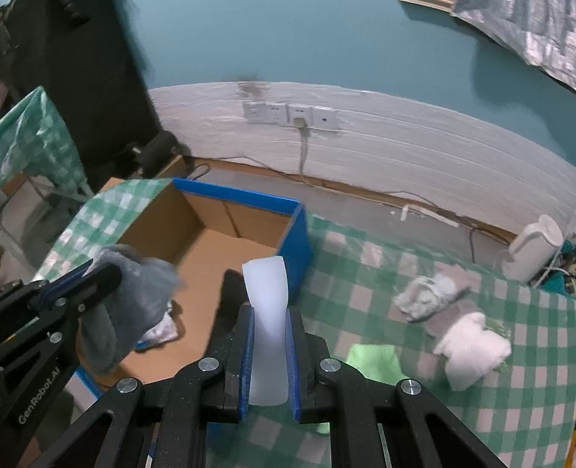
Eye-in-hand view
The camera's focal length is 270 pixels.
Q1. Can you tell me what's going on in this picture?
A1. A black robot gripper is working over a table with a checked cloth, where a cardboard box with blue edges holds a few items and some crumpled cloths lie to the right.

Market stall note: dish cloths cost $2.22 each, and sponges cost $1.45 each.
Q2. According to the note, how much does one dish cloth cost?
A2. $2.22

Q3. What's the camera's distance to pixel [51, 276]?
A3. 42.1 centimetres

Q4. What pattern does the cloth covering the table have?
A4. Green and white checks

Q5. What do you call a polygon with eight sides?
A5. A polygon with eight sides is called an octagon.

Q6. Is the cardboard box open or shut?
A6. The box is open at the top.

